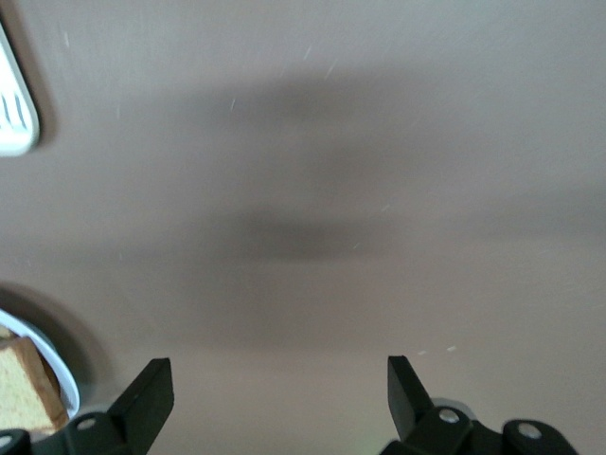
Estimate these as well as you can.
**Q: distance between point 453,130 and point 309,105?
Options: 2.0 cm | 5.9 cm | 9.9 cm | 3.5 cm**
9.9 cm

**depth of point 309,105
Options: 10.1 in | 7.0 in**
10.1 in

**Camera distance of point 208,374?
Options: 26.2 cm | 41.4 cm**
41.4 cm

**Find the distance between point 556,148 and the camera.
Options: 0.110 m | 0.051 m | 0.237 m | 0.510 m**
0.237 m

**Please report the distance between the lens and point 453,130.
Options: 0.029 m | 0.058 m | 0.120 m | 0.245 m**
0.245 m

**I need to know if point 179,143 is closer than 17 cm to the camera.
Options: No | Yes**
No

